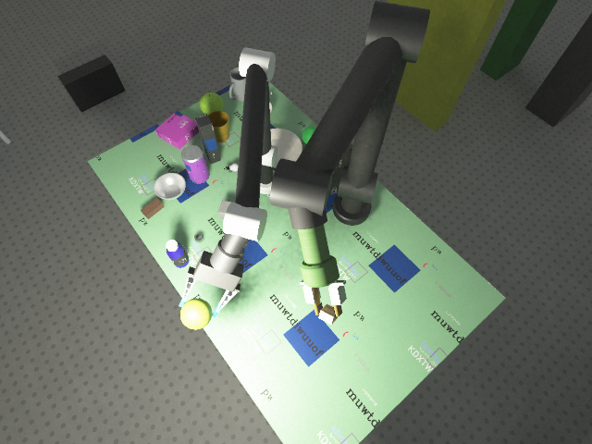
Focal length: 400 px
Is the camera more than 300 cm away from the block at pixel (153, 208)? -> nope
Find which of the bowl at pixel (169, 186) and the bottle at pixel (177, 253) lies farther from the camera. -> bowl
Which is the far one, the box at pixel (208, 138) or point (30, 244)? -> point (30, 244)
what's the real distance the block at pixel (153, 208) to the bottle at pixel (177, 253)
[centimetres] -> 22
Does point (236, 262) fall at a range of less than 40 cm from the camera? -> nope
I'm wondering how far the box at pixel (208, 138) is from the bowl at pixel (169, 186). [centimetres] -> 21
